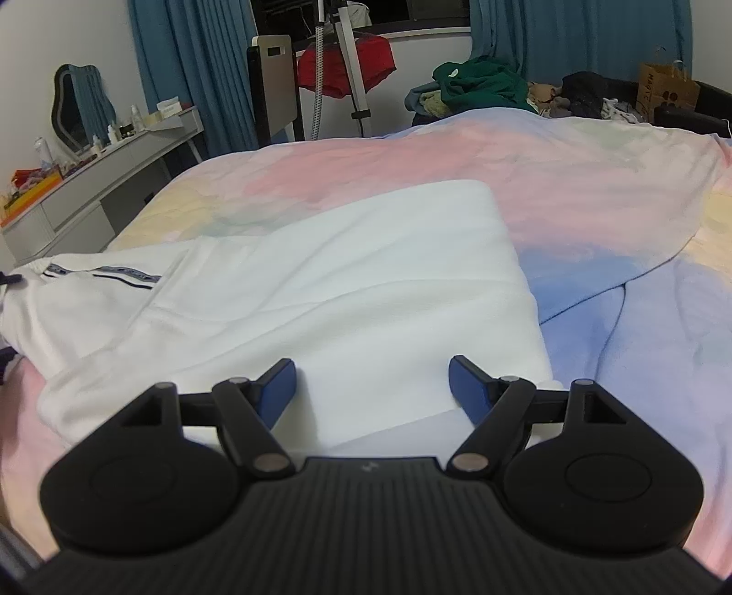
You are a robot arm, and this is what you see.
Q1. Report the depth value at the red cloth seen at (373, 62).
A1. About 1190mm

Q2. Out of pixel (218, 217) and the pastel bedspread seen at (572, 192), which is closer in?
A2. The pastel bedspread seen at (572, 192)

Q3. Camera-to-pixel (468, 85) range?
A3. About 1168mm

